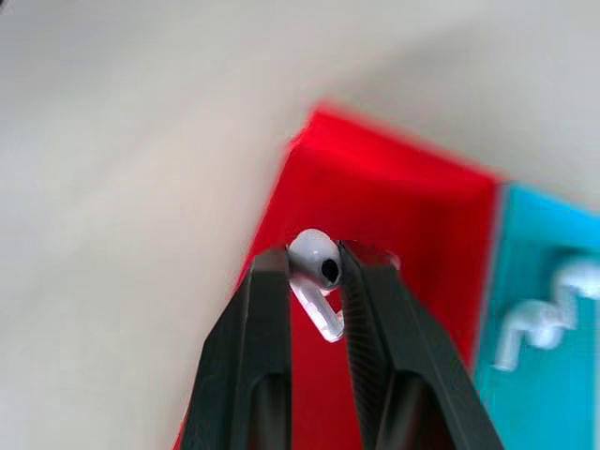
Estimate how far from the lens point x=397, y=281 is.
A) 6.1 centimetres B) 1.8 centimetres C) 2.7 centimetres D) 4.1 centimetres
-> A)
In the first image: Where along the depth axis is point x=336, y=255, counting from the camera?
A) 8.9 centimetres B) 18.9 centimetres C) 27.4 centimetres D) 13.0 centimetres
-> A)
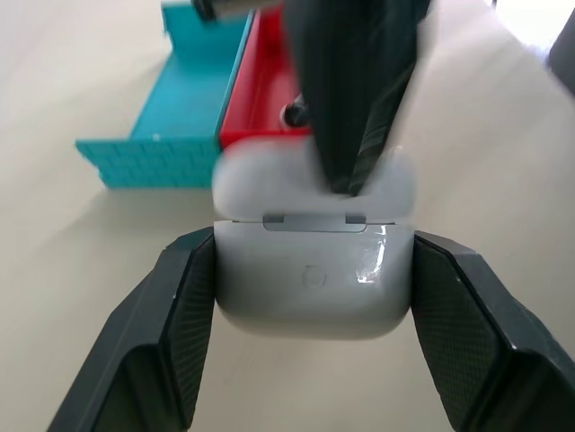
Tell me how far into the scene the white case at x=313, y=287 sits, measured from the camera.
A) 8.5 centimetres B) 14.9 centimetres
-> A)
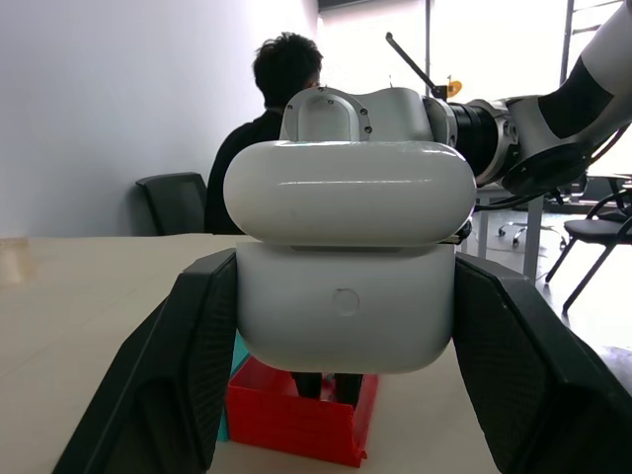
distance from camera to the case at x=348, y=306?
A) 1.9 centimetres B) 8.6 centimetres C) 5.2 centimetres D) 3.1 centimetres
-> B)
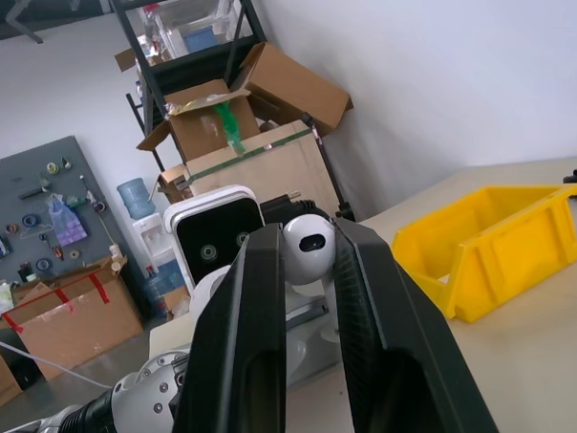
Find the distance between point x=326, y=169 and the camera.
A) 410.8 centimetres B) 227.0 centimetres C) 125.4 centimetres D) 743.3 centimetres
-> C)
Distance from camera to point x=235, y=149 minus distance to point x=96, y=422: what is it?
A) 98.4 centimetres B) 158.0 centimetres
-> A)
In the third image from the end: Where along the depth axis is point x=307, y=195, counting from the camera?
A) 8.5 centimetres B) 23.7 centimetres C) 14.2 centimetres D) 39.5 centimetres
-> A)
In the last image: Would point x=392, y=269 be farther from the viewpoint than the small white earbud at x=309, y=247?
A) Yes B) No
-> B)
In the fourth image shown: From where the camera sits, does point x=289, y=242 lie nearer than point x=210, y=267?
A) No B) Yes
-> B)
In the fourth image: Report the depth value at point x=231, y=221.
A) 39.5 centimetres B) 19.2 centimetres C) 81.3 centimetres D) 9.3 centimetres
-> B)
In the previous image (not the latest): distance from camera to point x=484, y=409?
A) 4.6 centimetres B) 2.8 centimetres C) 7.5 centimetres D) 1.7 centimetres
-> C)
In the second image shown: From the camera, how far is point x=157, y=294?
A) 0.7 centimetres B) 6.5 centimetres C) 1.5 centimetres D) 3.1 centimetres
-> B)
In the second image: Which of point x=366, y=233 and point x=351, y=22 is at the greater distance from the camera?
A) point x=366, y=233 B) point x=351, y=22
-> A)
